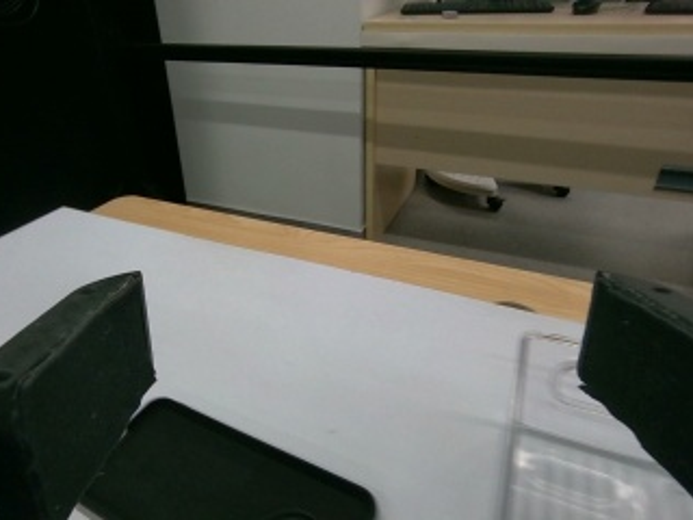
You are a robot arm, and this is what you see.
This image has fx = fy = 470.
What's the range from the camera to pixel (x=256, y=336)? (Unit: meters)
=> roughly 0.376 meters
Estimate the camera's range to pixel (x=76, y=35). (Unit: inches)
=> roughly 52.8 inches
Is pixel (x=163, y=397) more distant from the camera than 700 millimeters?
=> no
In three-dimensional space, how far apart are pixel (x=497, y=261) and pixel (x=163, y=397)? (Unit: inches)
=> roughly 57.9 inches
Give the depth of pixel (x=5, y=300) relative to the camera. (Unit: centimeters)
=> roughly 42.1 centimeters
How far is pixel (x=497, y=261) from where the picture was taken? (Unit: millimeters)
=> roughly 1634 millimeters
